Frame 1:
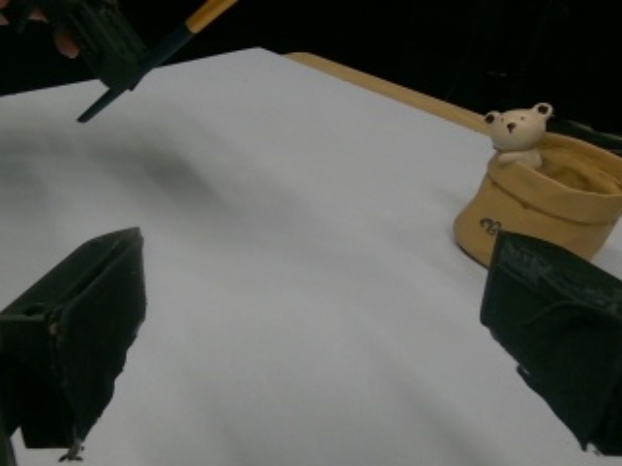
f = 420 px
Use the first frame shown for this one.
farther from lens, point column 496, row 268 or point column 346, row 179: Point column 346, row 179.
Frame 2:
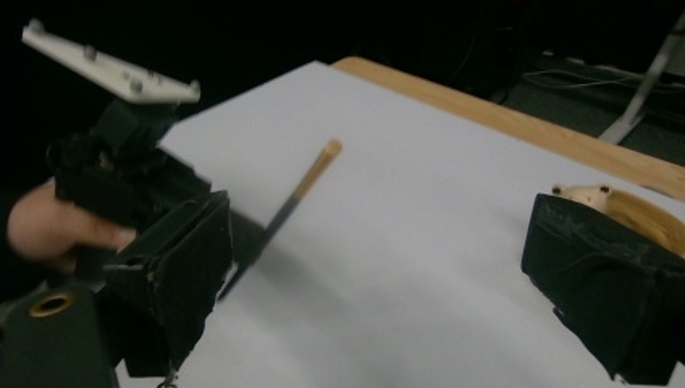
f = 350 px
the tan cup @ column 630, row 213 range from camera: 269 millimeters.
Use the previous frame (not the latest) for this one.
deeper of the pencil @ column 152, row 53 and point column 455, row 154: Point column 455, row 154.
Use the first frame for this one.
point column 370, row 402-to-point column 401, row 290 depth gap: 63 millimeters.
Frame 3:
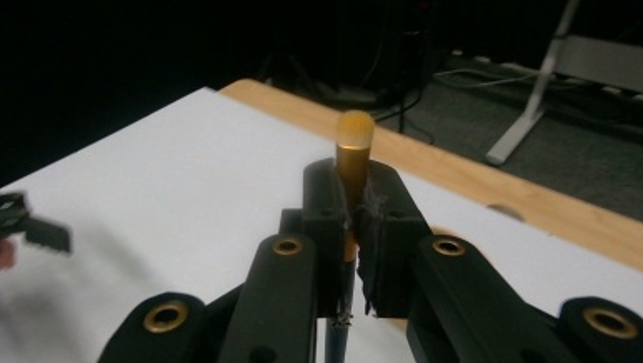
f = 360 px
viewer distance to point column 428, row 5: 1546 millimeters.
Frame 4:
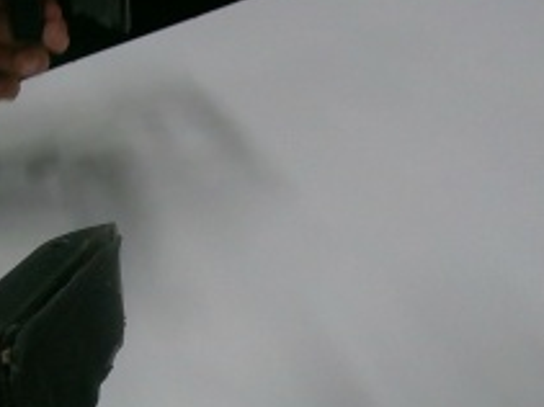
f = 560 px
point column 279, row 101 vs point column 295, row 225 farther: Point column 279, row 101.
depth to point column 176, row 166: 381 millimeters.
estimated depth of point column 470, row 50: 417 millimeters.
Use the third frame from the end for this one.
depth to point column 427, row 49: 1536 millimeters.
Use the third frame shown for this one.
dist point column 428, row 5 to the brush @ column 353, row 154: 1697 millimeters.
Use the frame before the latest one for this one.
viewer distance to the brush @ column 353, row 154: 92 millimeters.
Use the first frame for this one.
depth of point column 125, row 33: 229 millimeters.
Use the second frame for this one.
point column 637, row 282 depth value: 60 millimeters.
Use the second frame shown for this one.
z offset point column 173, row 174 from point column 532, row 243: 164 millimeters.
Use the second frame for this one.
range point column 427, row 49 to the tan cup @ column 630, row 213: 1430 millimeters.
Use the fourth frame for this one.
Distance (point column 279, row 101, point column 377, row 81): 73 millimeters.
